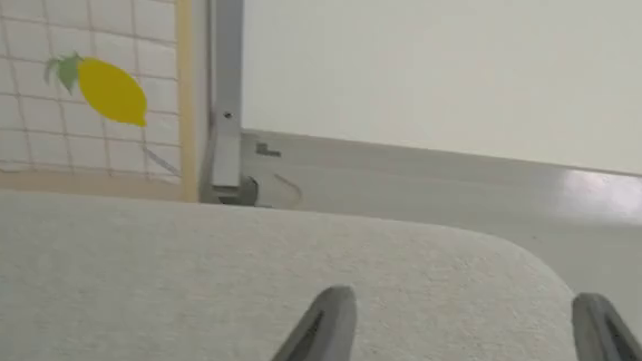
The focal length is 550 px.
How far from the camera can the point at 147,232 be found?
0.339 m

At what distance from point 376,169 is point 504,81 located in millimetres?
301

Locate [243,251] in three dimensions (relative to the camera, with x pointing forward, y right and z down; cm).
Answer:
(33.5, -4.3, 4.2)

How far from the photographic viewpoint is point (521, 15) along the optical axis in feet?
3.086

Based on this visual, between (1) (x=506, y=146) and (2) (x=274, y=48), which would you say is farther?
(1) (x=506, y=146)

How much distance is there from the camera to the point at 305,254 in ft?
1.121

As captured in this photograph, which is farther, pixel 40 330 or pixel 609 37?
pixel 609 37

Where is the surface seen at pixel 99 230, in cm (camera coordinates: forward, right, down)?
(33.6, -12.0, 2.9)

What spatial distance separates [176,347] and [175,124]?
61.5cm

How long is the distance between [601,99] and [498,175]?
0.296 metres

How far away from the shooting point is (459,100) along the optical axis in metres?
1.024

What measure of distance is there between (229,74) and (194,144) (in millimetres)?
166

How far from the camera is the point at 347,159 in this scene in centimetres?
111.4

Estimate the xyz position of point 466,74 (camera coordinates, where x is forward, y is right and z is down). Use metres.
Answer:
(0.995, 0.262, -0.193)

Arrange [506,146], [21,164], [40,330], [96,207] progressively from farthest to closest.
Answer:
[506,146] > [21,164] > [96,207] > [40,330]

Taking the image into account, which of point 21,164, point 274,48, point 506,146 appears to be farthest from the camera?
point 506,146

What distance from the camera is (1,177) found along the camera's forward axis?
882 mm

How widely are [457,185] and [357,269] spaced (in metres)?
0.839

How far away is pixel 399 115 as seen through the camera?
1037 mm

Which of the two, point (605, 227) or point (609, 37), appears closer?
point (609, 37)

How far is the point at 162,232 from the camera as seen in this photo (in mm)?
341

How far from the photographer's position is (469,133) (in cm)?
105.7

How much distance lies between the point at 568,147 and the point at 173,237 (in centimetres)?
95.5
